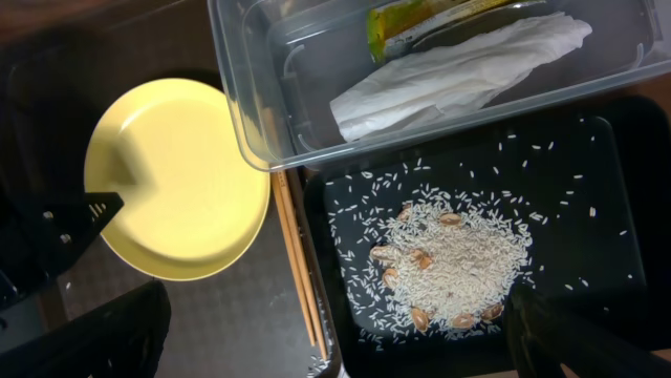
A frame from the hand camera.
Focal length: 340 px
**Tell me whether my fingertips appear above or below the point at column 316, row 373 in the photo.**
above

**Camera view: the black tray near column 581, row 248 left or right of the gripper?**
right

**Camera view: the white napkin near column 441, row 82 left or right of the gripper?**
right

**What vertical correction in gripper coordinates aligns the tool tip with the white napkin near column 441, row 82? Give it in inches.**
1.4 in up

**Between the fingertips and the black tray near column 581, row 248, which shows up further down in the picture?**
the fingertips

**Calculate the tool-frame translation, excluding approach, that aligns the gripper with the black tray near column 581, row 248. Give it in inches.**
8.2 in right, then 3.7 in down

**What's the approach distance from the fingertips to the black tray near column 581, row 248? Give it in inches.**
about 6.6 in

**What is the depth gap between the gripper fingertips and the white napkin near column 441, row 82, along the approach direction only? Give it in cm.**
about 20.5 cm

